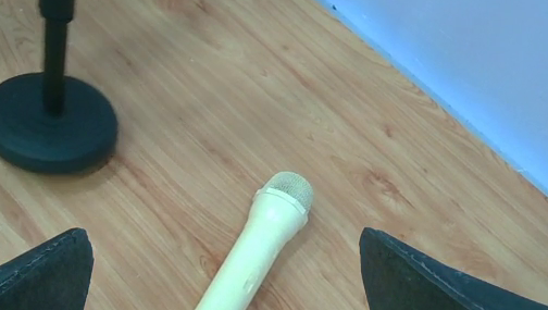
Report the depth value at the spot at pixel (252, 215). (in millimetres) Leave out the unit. 382
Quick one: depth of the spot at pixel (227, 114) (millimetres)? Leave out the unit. 469
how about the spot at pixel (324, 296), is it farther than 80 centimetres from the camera nope
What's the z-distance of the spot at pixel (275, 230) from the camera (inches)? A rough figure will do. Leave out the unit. 15
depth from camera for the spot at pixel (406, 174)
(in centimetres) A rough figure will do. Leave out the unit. 50
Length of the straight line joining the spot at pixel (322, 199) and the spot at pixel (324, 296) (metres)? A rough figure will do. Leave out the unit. 0.09
